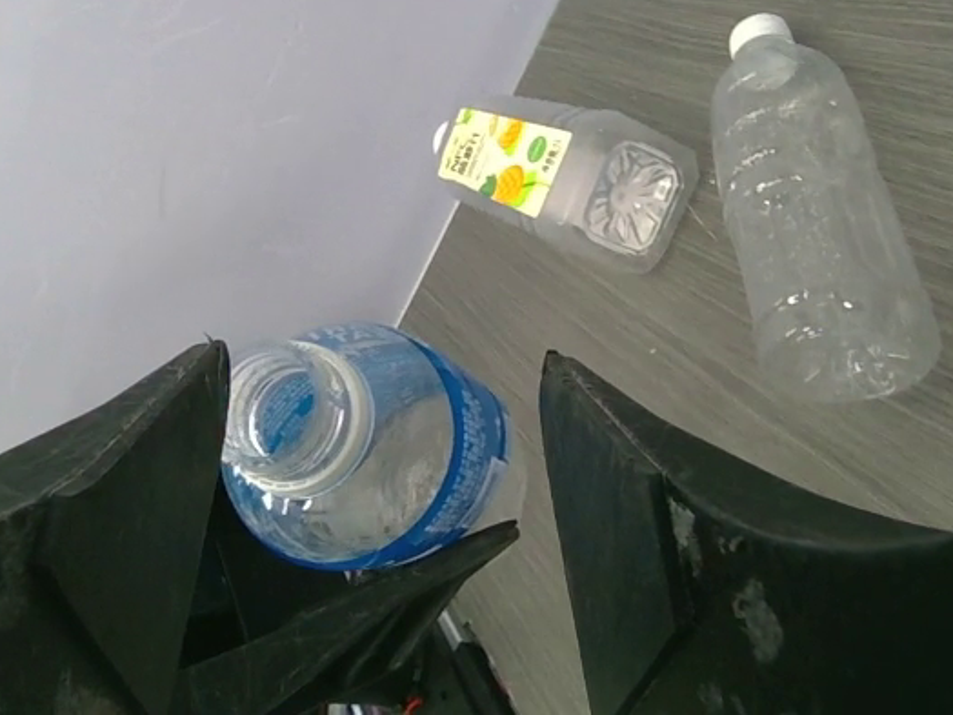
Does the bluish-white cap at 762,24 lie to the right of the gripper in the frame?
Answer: yes
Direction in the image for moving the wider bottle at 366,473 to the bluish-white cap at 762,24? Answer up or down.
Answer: up
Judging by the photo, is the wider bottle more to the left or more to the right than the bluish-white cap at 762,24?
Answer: left
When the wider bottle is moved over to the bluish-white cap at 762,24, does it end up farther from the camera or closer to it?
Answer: farther
